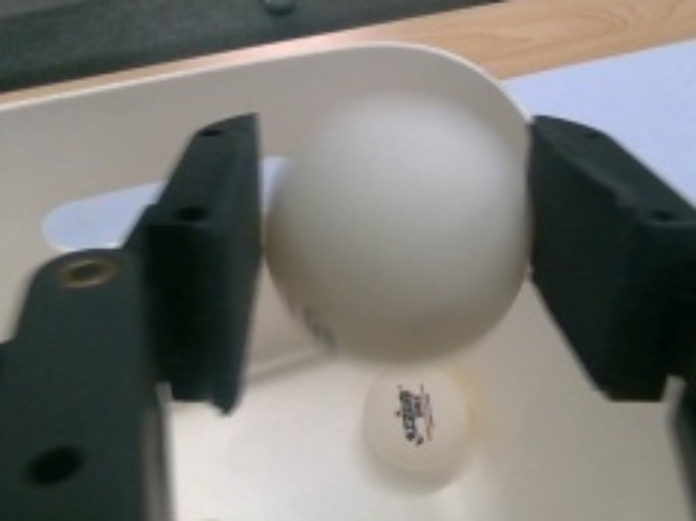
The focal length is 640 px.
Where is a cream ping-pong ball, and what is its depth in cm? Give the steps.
Pixel: (398, 223)
Endpoints: (268, 232), (528, 232)
Size in pixels = 528 - 268 = 260 px
Physical size ≈ 4.2 cm
Depth = focal length * physical size / size in pixels = 640 * 4.2 / 260 = 10.3 cm
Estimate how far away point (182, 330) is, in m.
0.085
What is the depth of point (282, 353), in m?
0.276
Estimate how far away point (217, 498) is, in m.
0.241
